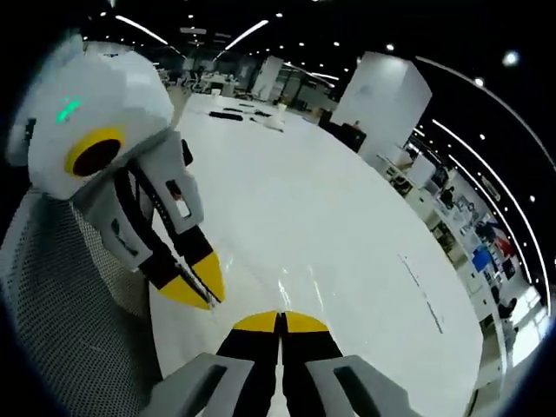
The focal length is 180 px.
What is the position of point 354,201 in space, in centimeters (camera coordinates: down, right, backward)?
(-6.8, 24.7, -56.1)

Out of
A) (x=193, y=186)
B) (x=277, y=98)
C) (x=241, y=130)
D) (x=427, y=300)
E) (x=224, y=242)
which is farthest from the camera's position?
(x=277, y=98)

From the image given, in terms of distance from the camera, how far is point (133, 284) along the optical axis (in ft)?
0.528

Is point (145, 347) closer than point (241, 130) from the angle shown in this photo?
Yes

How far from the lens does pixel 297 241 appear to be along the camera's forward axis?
0.328 m

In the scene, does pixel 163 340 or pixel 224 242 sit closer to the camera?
pixel 163 340

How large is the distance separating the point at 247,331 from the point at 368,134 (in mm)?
2768

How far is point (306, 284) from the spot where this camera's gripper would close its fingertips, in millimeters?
148

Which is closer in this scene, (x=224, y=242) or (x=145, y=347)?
(x=145, y=347)

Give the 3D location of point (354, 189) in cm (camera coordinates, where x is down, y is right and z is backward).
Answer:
(-12.4, 28.1, -64.2)

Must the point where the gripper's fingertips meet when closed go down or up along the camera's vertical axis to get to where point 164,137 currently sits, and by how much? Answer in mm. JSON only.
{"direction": "up", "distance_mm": 105}

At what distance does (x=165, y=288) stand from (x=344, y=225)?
407mm

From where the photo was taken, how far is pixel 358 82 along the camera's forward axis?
81.57 inches

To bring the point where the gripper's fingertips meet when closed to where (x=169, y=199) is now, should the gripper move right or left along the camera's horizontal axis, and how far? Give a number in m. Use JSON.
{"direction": "left", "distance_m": 0.079}

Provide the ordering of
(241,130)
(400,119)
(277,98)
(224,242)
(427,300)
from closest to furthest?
(224,242) → (427,300) → (241,130) → (400,119) → (277,98)

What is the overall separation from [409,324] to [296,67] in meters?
6.291

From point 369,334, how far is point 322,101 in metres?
5.853

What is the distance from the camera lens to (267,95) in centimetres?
476.6

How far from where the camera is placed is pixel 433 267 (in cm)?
51.4

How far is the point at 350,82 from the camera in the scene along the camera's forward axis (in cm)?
219.9

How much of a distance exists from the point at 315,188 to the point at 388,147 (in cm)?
264.7

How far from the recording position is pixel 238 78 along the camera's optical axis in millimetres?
4231

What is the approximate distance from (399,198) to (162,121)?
1143mm

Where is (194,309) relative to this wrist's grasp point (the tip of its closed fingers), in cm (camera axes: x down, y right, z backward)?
(4.5, -11.0, -5.1)

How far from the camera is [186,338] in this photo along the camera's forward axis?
0.495 ft

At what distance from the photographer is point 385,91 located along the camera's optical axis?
175.4cm

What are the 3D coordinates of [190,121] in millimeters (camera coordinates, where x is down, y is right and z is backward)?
(-397, -345, -575)
